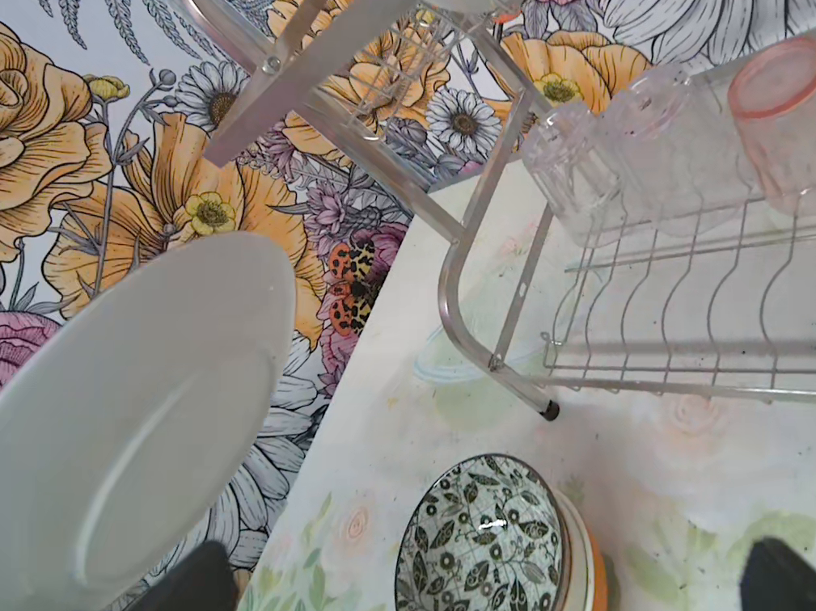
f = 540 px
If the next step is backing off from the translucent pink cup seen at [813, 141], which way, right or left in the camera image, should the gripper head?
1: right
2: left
2
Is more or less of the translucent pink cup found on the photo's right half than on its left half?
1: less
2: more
2
